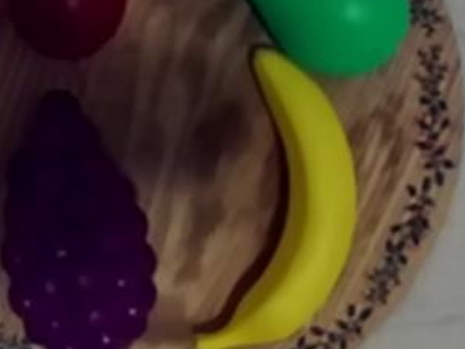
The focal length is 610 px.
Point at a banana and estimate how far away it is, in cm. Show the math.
Location: (288, 294)
Edge pixels: (263, 343), (316, 85)
Apparent size = √((316 - 263)² + (343 - 85)²) = 263 px
Real size ≈ 12.1 cm
Distance from the camera = focal length · real size / apparent size = 610 · 12.1 / 263 = 28.1 cm
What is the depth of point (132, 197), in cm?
24.3
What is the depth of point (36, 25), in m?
0.21
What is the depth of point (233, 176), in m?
0.28
